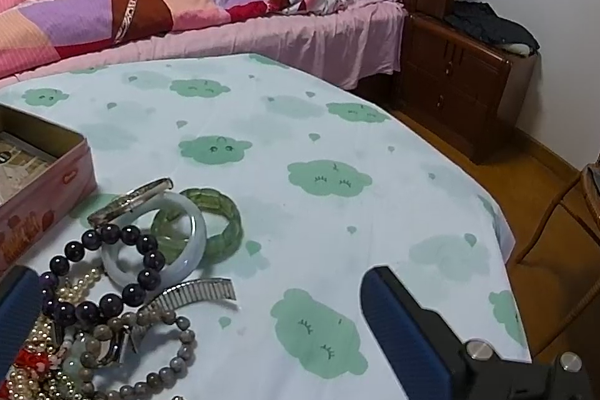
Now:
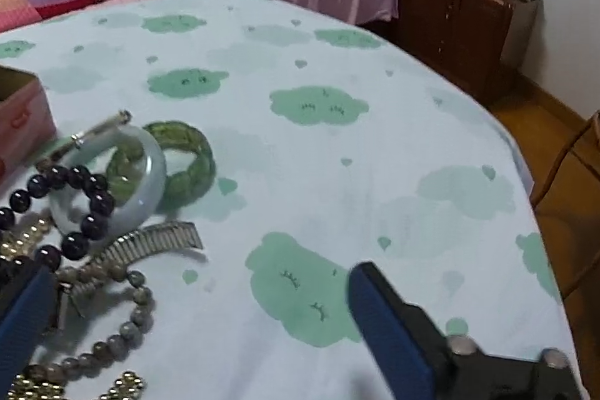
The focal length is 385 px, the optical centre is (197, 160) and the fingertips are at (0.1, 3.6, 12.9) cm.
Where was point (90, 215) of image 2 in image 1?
[146, 271]
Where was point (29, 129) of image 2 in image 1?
[76, 185]
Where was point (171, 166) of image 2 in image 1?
[209, 230]
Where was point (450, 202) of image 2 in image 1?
[436, 267]
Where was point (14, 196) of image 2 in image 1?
[69, 247]
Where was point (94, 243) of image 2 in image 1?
[149, 293]
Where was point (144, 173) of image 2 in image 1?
[188, 236]
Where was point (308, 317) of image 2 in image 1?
[319, 356]
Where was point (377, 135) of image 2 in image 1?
[378, 207]
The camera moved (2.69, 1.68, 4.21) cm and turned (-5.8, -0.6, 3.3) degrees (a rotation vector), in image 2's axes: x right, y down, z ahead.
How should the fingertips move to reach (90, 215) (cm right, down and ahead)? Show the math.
Same point in image 1: (146, 271)
Lens distortion: small
With the camera's turn undone = (146, 271) rotated by (5.8, 0.6, -3.3) degrees = (156, 232)
Disparity in x = 156 - 90 = 66 px
Pixels from centre = 156 - 197 = -41 px
Depth = (focal length * move right - pixels from centre * move ahead) / disparity = (385 * 2.69 - (-41) * 4.21) / 66 = (1035.65 - (-172.61)) / 66 = 1208.26 / 66 = 18.3 cm
Right of the camera ≈ -5.3 cm
Down from the camera ≈ 2.7 cm
From the fingertips = (right, down, depth) - fingertips = (-5.3, 2.7, 18.3) - (0.1, 3.6, 12.9) = (-5.4, -0.9, 5.4) cm
Between the fingers? no
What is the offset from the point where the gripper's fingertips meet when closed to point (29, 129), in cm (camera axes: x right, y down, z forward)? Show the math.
Same point in image 1: (76, 185)
Lens distortion: too large to triangulate
Depth by eye ≈ 25.3 cm
Right of the camera ≈ -11.9 cm
Down from the camera ≈ -2.2 cm
From the fingertips = (right, down, depth) - fingertips = (-11.9, -2.2, 25.3) - (0.1, 3.6, 12.9) = (-12.0, -5.8, 12.4) cm
Between the fingers? no
